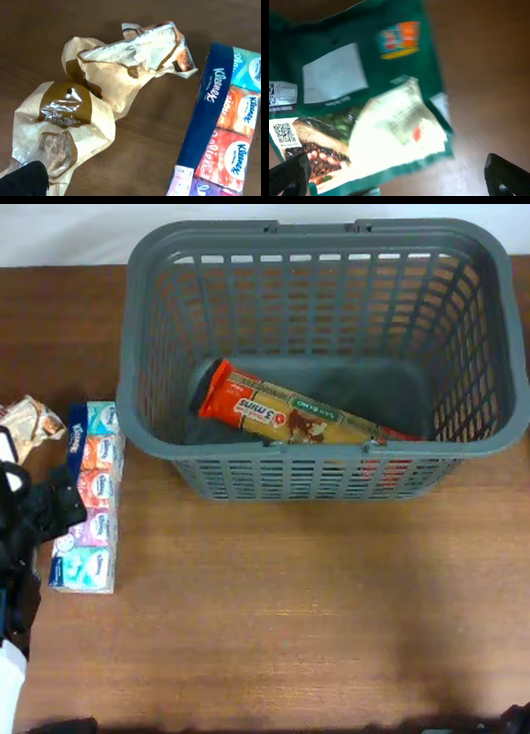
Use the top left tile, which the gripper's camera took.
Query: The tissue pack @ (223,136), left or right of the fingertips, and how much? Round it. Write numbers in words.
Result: Six centimetres right.
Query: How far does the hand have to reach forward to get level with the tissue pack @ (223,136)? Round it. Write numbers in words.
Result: Eleven centimetres.
